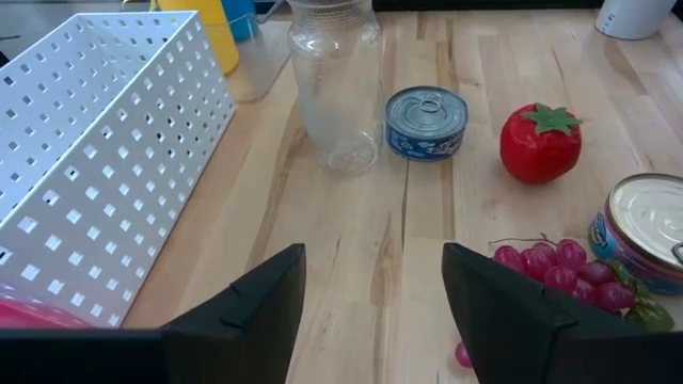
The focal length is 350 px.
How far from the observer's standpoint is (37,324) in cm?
21.8

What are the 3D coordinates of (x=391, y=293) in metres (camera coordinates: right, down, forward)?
(0.036, 0.077, 0.269)

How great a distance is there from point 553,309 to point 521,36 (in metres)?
0.534

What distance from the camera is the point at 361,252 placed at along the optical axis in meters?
0.295

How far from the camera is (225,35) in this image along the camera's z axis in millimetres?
457

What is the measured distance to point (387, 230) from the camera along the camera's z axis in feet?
1.003

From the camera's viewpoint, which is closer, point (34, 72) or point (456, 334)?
point (456, 334)

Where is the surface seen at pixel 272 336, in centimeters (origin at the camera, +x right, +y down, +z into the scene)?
(-1.5, 3.0, 7.3)

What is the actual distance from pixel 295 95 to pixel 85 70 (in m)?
0.230

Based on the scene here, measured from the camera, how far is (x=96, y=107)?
38.9 centimetres

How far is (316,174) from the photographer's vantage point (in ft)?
1.165

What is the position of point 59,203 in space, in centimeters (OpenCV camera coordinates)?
(-17.7, 0.5, 21.3)

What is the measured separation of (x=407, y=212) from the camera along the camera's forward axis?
0.315 metres

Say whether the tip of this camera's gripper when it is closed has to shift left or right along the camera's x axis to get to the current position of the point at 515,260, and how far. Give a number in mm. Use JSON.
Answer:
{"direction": "right", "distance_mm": 103}

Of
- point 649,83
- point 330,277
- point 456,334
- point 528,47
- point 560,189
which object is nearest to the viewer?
point 456,334

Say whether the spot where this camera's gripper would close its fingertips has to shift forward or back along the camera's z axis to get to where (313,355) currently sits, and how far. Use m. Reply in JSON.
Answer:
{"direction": "forward", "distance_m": 0.136}

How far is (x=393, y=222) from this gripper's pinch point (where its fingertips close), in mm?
204

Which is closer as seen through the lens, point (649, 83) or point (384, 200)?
point (384, 200)

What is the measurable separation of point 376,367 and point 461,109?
254mm

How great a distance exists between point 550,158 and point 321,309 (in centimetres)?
22.4

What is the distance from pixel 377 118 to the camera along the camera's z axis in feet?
1.083

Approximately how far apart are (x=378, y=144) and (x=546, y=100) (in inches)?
8.32

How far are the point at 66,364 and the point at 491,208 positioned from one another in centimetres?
31.9

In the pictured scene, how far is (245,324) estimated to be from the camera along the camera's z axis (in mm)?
59

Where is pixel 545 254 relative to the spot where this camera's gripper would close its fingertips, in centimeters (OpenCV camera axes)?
(12.8, 2.2, 12.5)

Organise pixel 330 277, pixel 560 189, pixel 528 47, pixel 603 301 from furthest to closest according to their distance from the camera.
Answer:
pixel 528 47 → pixel 560 189 → pixel 330 277 → pixel 603 301

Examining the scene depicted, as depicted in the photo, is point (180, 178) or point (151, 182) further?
point (180, 178)
